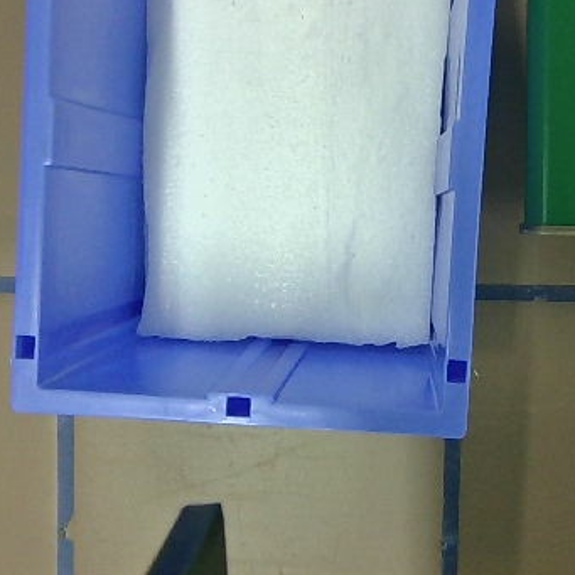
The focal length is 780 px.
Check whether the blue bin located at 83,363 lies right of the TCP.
No.
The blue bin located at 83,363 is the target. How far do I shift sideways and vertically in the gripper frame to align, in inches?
Left by 7 inches, then down by 1 inch.
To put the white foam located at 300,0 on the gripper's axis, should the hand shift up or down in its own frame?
Up.
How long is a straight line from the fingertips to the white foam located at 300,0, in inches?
14 inches.
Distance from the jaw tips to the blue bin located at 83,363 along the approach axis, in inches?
9 inches.
